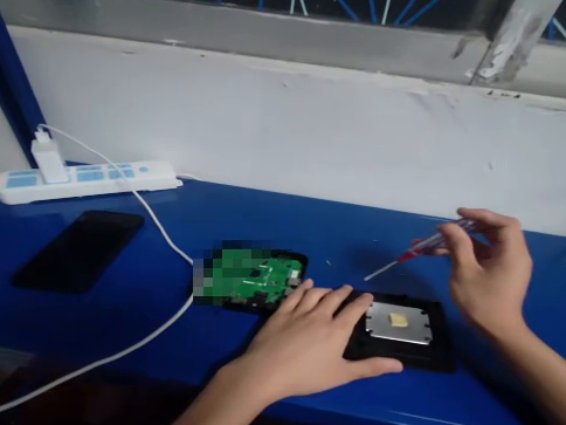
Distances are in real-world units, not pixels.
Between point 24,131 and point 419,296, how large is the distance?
644 mm

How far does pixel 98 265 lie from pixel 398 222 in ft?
1.36

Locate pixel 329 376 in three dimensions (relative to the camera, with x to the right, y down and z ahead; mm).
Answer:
(38, 173, 281)

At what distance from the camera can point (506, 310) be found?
0.945 ft

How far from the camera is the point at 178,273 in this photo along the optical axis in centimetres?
41.1

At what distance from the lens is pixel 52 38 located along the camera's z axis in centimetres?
57.8

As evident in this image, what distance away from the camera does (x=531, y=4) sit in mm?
441

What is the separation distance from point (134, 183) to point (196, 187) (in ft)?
0.37

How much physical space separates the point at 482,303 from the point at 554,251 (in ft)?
1.34

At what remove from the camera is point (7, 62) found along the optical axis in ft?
1.74

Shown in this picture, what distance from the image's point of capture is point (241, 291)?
0.38 metres

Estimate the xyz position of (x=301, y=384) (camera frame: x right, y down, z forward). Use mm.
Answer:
(15, 175, 270)

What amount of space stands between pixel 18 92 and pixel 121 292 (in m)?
0.43

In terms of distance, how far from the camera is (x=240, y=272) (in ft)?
1.35

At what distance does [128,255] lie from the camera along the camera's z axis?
428 millimetres

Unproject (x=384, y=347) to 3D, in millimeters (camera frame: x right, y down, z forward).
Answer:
(95, 167, 330)

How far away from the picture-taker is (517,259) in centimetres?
29.3

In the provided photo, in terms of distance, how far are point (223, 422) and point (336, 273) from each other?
22.9cm
